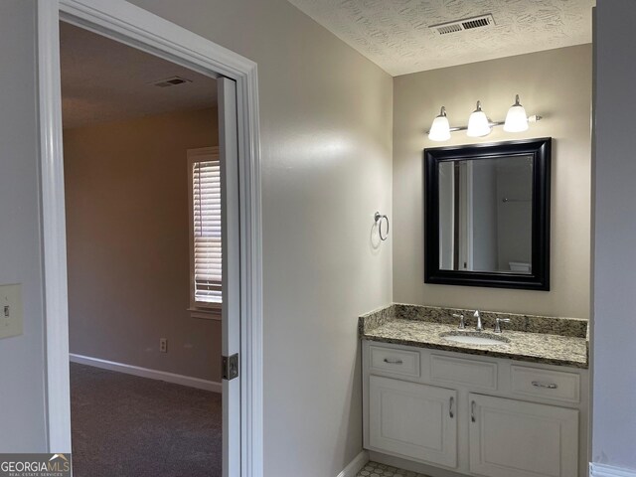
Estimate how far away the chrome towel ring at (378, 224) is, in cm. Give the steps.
Endpoints: (376, 211), (385, 240)
Actual span ≈ 20.2 cm
Apparent span = √((385 − 376)² + (240 − 211)²) = 30 px
Focal length ≈ 480 px
Depth = focal length × actual span / apparent span = 480 × 20.2 / 30 = 323.2 cm
